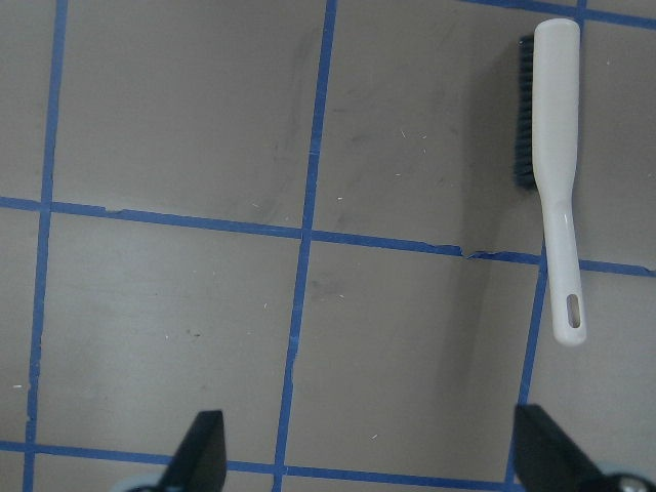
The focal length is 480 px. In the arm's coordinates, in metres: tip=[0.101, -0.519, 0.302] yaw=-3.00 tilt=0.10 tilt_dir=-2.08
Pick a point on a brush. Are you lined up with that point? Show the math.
Brush: at (547, 123)
Going straight down, the gripper lands at: (327, 298)
Error right in the picture ≈ 0.188 m
Error up in the picture ≈ 0.153 m
Picture right, in the arm's axes = (cos(yaw), sin(yaw)) = (cos(-3.00), sin(-3.00)) = (-0.990, -0.141)
Picture up, in the arm's axes = (-sin(yaw), cos(yaw)) = (0.141, -0.990)
Move = error right × picture right + error up × picture up = 0.188 × (-0.990, -0.141) + 0.153 × (0.141, -0.990) = (-0.165, -0.178) m
Goal = tip + move = (0.101, -0.519) + (-0.165, -0.178) = (-0.064, -0.697) m
Distance to move = √((-0.165)² + (-0.178)²) = 0.243 m
Lined up (within 0.02 m)? 0.243 ≥ 0.02, so no
